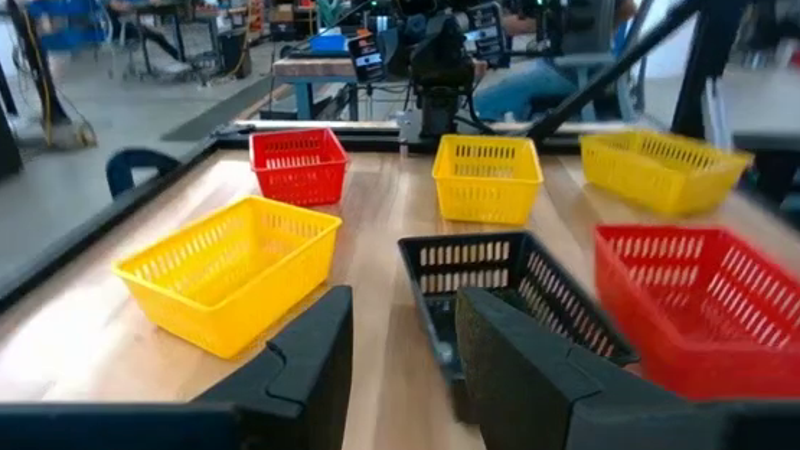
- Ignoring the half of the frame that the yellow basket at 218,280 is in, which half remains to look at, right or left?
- Right.
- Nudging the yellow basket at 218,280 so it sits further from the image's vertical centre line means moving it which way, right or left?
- Left.
